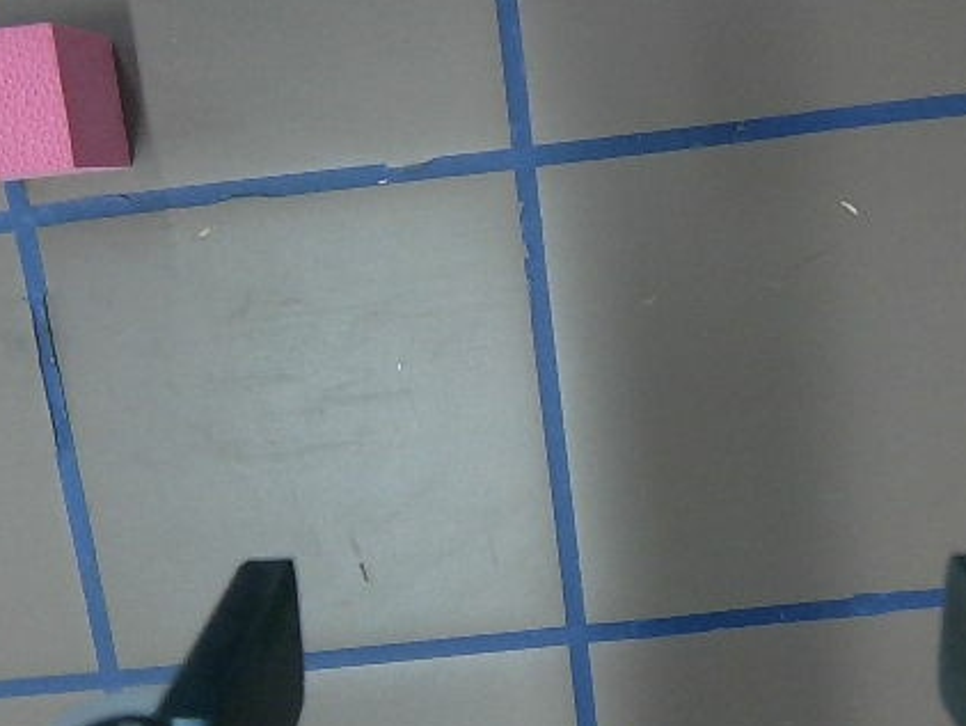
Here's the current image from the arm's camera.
The pinkish-red block lies ahead of the gripper tips, along the gripper axis, by 29.7 cm.
The lateral offset of the pinkish-red block from the gripper fingertips is 23.5 cm left.
To bring the jaws onto the pinkish-red block vertically in the wrist view, the gripper should travel 6.5 cm up.
